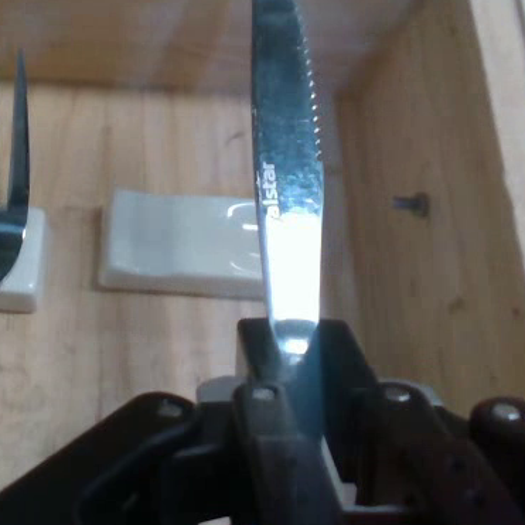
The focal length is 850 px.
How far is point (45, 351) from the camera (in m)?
0.283
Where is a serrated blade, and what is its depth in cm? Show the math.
Location: (285, 122)
Opposite edges: (254, 144), (319, 140)
Span in pixels = √((319 − 254)² + (144 − 140)²) = 65 px
Real span ≈ 1.4 cm
Distance from the camera = focal length × real span / span in pixels = 850 × 1.4 / 65 = 18.3 cm
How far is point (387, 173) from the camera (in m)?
0.300
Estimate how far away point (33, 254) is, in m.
0.278
